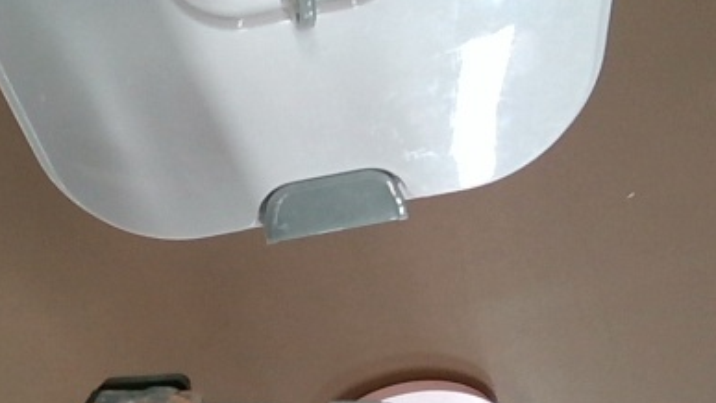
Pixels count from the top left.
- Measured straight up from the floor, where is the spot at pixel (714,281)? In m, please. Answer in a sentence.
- Relative to the floor, the height of the spot at pixel (714,281) is 0.00 metres.
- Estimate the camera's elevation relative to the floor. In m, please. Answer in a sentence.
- The lens's height over the floor is 0.40 metres.
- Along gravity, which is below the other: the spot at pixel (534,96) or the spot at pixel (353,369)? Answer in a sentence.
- Of the spot at pixel (534,96) and the spot at pixel (353,369), the spot at pixel (353,369) is lower.
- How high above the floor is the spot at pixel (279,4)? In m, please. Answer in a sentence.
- Measured up from the floor, the spot at pixel (279,4) is at 0.15 metres.
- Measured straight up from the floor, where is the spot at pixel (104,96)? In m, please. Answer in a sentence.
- The spot at pixel (104,96) is 0.15 metres above the floor.
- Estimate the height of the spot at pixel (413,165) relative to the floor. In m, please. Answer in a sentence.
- Relative to the floor, the height of the spot at pixel (413,165) is 0.15 metres.
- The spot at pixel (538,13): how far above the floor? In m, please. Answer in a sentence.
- Measured up from the floor, the spot at pixel (538,13) is at 0.15 metres.
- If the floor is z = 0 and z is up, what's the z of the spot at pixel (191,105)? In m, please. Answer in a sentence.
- Relative to the floor, the height of the spot at pixel (191,105) is 0.15 metres.
